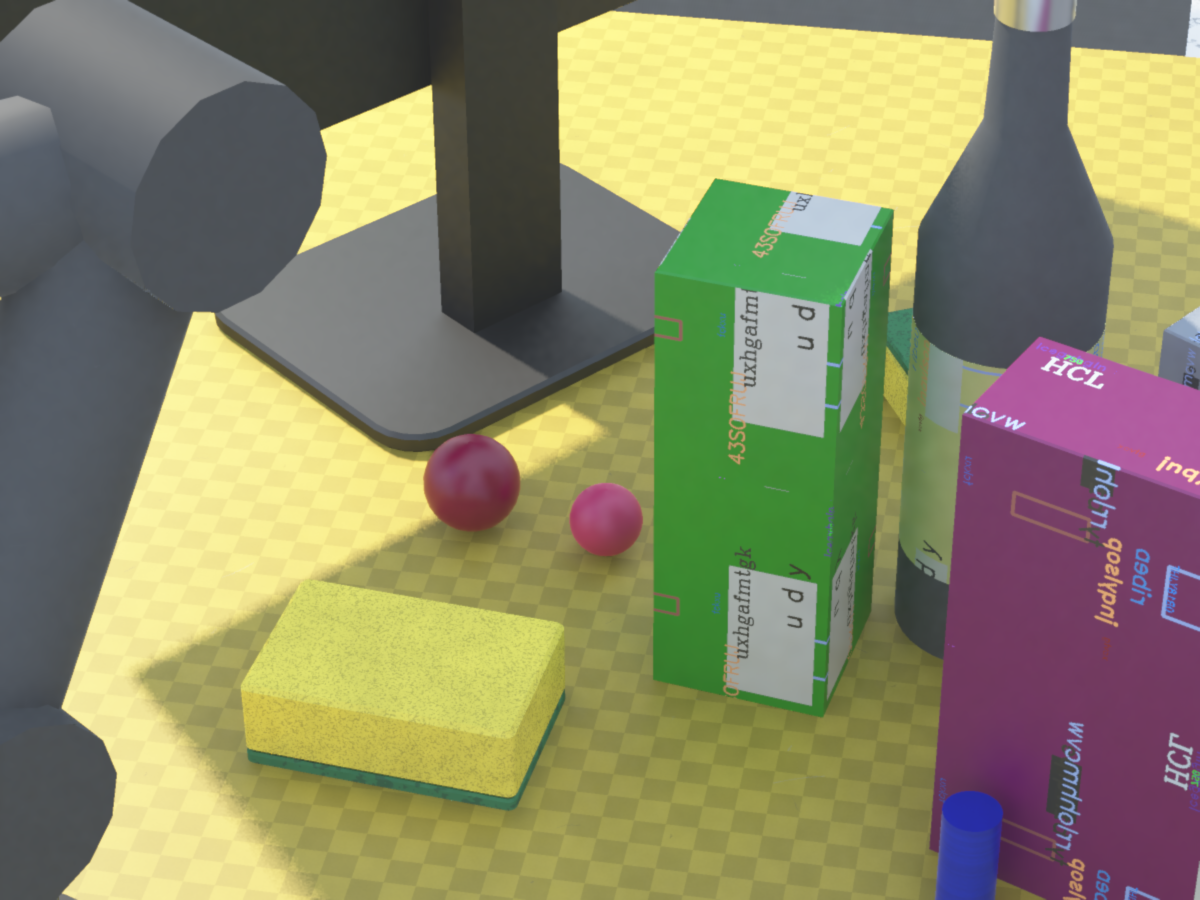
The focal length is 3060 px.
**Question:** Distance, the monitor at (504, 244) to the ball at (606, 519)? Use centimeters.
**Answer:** 19.0

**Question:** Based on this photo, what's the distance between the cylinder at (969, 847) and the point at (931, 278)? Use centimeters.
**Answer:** 22.0

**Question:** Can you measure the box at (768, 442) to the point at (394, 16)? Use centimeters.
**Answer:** 31.5

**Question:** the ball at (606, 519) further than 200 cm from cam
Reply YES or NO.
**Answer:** NO

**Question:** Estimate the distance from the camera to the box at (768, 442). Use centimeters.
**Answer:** 117.4

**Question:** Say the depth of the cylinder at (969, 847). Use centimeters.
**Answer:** 112.6

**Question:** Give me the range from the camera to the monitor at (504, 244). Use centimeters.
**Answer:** 144.5

